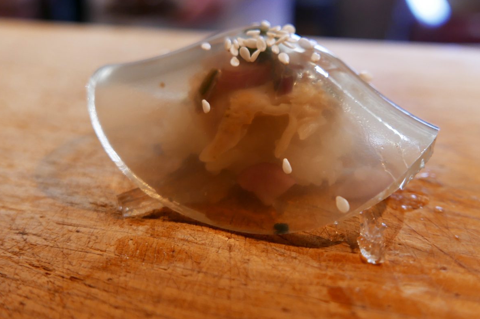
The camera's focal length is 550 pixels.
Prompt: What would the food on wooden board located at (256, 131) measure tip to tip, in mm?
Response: 64

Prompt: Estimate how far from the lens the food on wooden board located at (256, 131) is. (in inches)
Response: 4.0

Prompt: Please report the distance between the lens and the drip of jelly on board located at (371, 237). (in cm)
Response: 9.9

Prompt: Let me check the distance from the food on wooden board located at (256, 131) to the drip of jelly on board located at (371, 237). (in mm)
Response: 28

